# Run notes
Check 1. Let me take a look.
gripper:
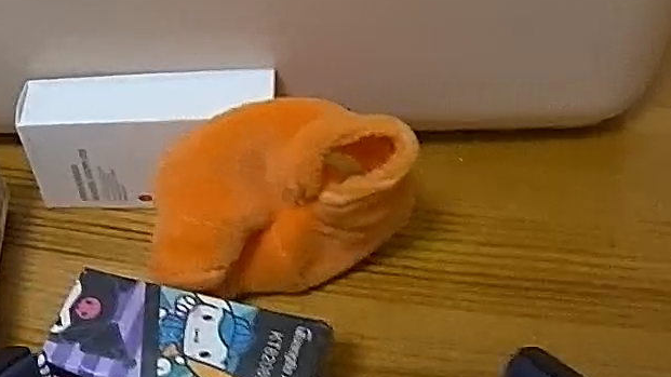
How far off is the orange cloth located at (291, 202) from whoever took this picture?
about 151 mm
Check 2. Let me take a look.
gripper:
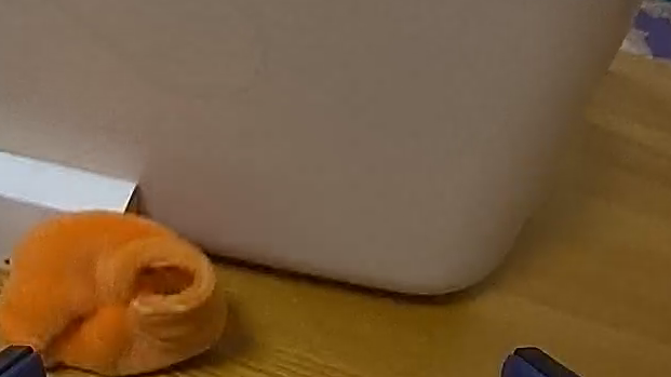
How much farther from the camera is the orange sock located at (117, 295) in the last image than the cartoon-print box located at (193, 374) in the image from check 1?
45 mm
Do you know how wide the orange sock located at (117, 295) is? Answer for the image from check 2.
about 52 mm
